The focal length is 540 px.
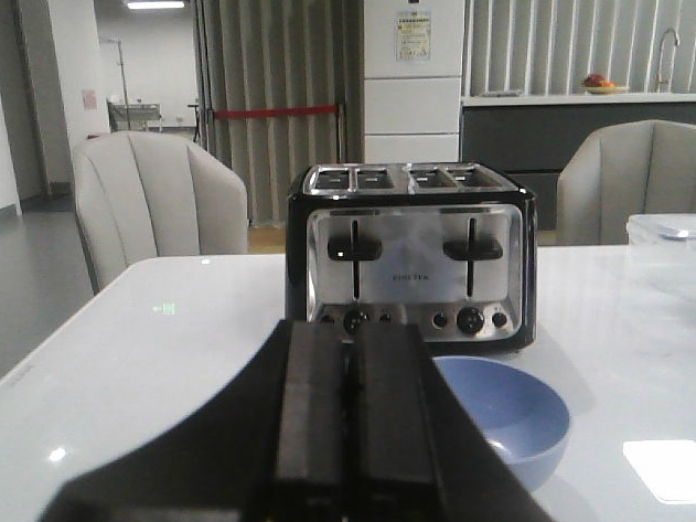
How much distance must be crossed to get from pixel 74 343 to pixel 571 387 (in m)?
0.539

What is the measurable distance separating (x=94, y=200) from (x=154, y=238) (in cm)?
25.4

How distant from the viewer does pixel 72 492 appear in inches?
2.48

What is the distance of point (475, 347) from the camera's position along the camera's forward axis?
1.830 ft

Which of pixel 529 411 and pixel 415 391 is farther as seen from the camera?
pixel 529 411

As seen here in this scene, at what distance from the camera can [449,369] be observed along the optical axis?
45.8 cm

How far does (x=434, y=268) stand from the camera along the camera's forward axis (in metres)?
0.547

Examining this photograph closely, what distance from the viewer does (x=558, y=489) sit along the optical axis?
39.3cm

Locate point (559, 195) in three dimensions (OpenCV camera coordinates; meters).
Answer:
(0.650, -0.200, 1.660)

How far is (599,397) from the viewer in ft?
1.655

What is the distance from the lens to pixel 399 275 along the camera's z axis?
54.9 cm

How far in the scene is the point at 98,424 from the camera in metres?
0.480

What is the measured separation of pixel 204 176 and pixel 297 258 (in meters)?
1.181

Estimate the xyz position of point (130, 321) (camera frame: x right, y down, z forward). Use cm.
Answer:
(-27.3, 7.6, 68.7)

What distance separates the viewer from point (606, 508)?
375 mm

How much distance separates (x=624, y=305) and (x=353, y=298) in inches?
15.14

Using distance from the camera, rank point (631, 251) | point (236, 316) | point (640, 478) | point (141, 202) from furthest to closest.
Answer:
point (141, 202) > point (631, 251) > point (236, 316) > point (640, 478)

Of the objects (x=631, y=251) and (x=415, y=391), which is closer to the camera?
(x=415, y=391)

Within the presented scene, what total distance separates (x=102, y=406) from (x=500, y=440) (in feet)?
1.156

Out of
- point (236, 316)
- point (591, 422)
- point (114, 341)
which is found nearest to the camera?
point (591, 422)

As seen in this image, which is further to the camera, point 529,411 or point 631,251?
point 631,251

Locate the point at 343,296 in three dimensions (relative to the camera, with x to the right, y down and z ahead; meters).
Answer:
(-0.005, 0.036, 0.555)

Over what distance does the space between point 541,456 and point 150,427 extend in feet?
1.041
